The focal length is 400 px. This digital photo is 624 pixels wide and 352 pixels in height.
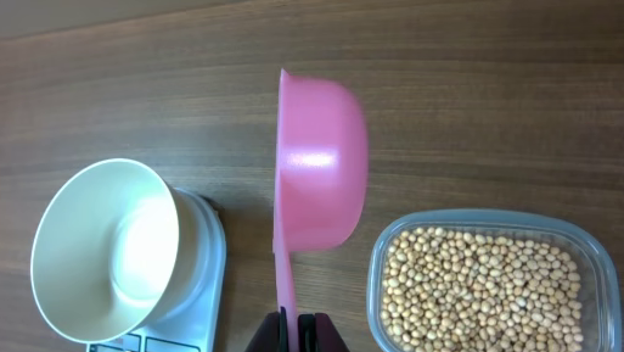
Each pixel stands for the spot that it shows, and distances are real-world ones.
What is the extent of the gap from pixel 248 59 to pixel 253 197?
179mm

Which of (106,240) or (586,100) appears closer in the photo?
(586,100)

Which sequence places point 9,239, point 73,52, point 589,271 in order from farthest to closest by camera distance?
point 73,52 → point 9,239 → point 589,271

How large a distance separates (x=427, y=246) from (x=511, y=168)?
0.125 metres

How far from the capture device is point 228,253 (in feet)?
1.382

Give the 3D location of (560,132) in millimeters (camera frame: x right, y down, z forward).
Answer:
(223, -39, 362)

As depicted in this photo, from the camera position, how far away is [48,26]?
24.45 inches

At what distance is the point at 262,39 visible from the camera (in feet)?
1.618

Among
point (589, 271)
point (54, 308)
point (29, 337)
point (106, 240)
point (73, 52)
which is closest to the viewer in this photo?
point (589, 271)

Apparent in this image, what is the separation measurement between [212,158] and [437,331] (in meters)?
0.304

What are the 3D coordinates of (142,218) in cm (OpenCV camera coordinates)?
(-18.0, 4.5, 41.2)

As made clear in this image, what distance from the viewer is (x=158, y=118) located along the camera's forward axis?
50.7 centimetres

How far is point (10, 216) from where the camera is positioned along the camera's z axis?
53.8 cm

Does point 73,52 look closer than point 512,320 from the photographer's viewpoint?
No

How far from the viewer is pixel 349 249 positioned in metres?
0.385

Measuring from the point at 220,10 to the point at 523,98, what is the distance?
38.5cm

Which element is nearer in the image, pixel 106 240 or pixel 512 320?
pixel 512 320

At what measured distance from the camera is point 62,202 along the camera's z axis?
38.3cm

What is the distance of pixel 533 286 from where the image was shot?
298 millimetres

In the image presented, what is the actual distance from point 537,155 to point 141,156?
0.442 meters

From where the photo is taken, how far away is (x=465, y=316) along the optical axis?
29.7cm

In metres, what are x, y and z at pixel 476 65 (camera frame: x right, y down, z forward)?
(0.164, -0.111, 0.403)

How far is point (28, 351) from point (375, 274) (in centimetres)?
44.9
